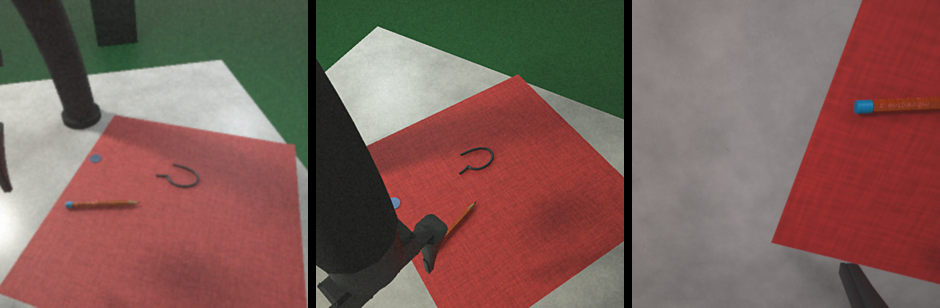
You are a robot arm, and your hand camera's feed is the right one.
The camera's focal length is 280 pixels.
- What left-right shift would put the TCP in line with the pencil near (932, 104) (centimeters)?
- 15.0cm to the right, more or less.
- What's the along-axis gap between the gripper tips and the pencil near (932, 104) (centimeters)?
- 10.4cm.
